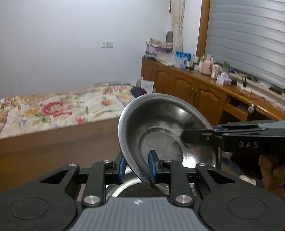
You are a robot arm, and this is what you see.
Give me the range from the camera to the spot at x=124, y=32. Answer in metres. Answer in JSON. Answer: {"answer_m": 1.962}
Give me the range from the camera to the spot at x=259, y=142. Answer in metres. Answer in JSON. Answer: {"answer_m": 0.112}
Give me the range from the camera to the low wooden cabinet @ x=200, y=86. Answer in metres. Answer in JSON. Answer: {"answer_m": 1.401}
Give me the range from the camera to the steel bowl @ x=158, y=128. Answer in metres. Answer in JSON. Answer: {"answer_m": 0.200}
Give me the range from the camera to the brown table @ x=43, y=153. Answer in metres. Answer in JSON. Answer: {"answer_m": 0.319}
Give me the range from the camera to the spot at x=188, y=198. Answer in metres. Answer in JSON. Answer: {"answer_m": 0.060}
